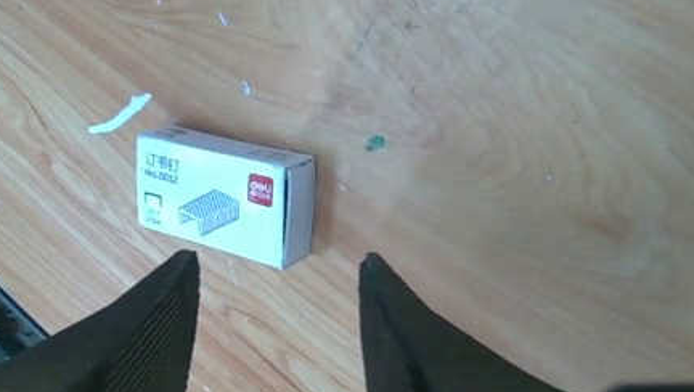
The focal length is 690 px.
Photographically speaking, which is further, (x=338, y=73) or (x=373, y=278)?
(x=338, y=73)

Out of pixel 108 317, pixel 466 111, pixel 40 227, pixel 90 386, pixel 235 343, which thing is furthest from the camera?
pixel 40 227

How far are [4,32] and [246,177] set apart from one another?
12.8cm

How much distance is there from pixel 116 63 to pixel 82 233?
0.070m

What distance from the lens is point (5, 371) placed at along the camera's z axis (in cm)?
8.2

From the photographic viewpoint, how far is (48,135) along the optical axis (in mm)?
250

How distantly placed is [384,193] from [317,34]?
0.047m

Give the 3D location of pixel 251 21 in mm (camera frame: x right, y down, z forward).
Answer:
(-28, -50, 196)

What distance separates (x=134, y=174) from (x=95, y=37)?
0.048 metres

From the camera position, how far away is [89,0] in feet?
0.733

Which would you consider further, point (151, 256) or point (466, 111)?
point (151, 256)

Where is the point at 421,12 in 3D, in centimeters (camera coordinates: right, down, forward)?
(1.8, -4.6, 17.2)

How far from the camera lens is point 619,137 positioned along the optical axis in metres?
0.159

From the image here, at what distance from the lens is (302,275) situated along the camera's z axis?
21.2 centimetres

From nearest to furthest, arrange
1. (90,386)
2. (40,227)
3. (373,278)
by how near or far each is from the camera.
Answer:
(90,386), (373,278), (40,227)

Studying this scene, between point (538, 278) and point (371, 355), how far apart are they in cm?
7.6

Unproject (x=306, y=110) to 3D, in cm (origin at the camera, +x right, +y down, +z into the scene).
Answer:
(-1.2, -2.4, 19.5)

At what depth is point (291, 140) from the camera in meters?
0.201

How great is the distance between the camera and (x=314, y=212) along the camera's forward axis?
204mm

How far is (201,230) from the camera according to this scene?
20.3 cm

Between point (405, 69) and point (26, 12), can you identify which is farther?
point (26, 12)

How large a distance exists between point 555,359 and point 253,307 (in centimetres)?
9.5

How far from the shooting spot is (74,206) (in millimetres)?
254
